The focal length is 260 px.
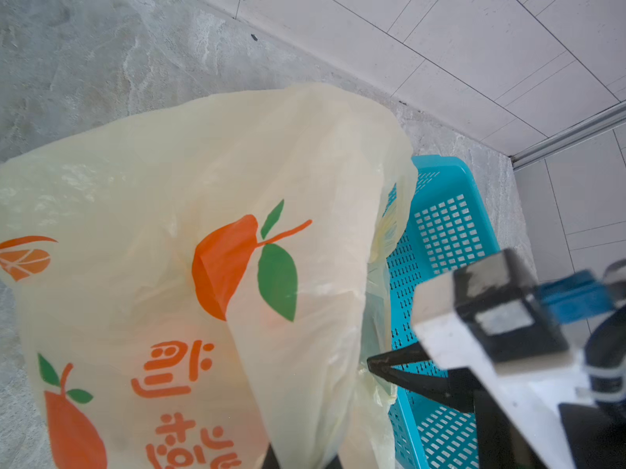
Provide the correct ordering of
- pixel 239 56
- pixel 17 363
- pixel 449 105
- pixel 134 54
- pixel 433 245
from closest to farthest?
pixel 17 363, pixel 134 54, pixel 239 56, pixel 433 245, pixel 449 105

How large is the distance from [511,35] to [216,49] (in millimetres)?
490

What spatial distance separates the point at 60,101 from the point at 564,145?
3.274 ft

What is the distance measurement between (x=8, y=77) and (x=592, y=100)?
972mm

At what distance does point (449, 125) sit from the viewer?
0.656m

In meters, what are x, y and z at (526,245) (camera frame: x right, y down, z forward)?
(0.538, 0.028, 0.693)

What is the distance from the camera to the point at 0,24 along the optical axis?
244 millimetres

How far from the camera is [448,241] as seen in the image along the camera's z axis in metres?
0.434

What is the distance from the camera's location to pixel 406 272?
0.440m

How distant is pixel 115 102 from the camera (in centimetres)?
28.1

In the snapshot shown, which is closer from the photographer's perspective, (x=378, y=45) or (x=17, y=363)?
(x=17, y=363)

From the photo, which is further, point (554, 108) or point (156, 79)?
point (554, 108)

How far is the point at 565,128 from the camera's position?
68.2 centimetres

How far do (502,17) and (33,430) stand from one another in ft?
2.467

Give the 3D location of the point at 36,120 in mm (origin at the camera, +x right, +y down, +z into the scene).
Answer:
(-266, -102, 240)

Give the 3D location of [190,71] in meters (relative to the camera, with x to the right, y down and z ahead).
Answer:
(-0.159, -0.195, 0.335)

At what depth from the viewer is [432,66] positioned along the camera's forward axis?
519 millimetres

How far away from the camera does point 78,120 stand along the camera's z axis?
0.258 metres

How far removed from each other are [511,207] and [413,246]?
417mm

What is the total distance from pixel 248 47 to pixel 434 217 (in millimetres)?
382

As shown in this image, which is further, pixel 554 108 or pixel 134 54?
pixel 554 108

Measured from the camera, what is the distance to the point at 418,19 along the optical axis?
444 millimetres

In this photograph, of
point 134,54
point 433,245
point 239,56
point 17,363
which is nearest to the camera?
point 17,363
